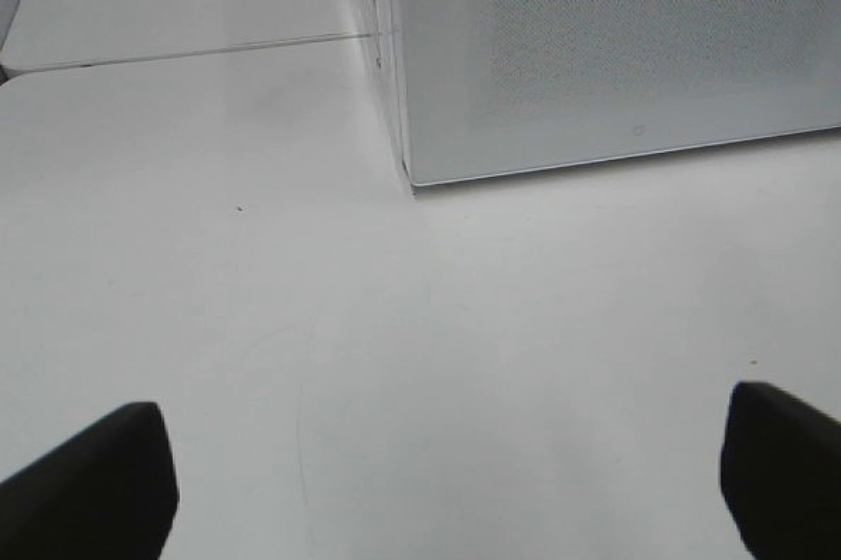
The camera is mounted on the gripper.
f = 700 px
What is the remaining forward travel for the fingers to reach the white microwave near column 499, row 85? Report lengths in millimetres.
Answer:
Roughly 412 mm ahead of the tips.
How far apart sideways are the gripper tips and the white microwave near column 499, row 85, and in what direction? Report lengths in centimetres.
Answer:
Estimate: 4.0 cm right.
